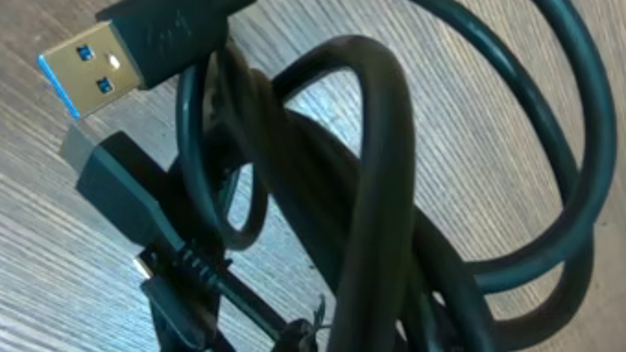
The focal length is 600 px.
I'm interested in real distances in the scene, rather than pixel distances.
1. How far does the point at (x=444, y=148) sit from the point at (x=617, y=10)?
The real-world distance between the point at (x=617, y=10) and the point at (x=444, y=148) is approximately 96 mm.
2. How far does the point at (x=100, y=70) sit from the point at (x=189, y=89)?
The real-world distance between the point at (x=189, y=89) and the point at (x=100, y=70) is approximately 19 mm.
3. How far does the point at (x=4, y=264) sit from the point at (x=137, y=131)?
The real-world distance between the point at (x=137, y=131) and the point at (x=4, y=264) is approximately 66 mm.
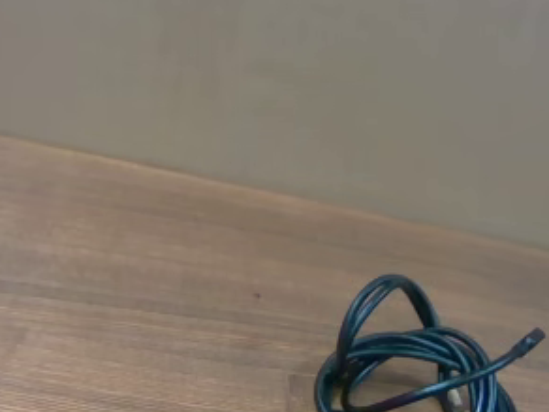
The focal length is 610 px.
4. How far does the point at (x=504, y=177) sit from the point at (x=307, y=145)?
The real-world distance between the point at (x=307, y=145) and the point at (x=504, y=177) is approximately 212 mm.
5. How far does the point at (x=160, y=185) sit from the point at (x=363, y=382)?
The real-world distance between the point at (x=363, y=382) and the point at (x=160, y=185) is approximately 285 mm.
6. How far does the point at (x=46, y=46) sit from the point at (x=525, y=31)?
The real-world distance between the point at (x=525, y=31) and the point at (x=46, y=46) is approximately 441 mm.
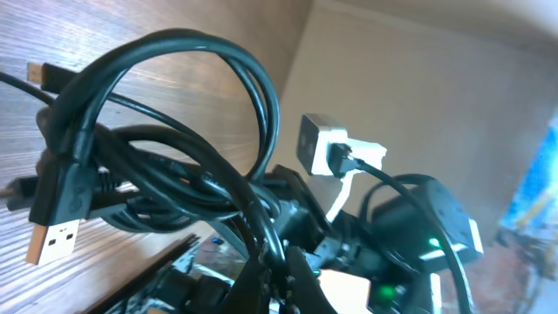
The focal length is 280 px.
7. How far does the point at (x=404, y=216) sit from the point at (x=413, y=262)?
The real-world distance between the point at (x=413, y=262) and the point at (x=404, y=216) is approximately 43 mm.
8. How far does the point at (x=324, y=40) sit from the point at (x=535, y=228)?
The real-world distance between the point at (x=535, y=228) and the point at (x=324, y=40) is approximately 2333 mm.
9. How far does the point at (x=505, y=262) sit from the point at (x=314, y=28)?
The real-world distance between the point at (x=314, y=28) and the point at (x=505, y=262) is approximately 2416 mm.
